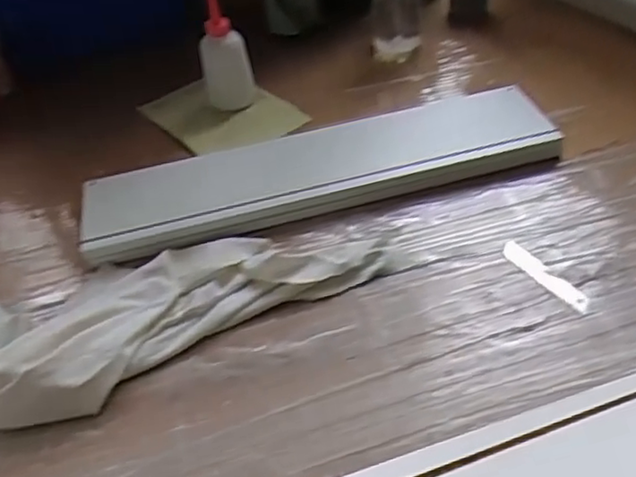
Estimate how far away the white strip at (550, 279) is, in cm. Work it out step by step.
Edge pixels: (504, 245), (587, 309)
Actual size: about 9.7 cm
Size in pixels = sqrt((587 - 504)^2 + (309 - 245)^2) = 105 px
Focal length: about 650 px
Distance from the camera = focal length * actual size / size in pixels = 650 * 9.7 / 105 = 60.0 cm
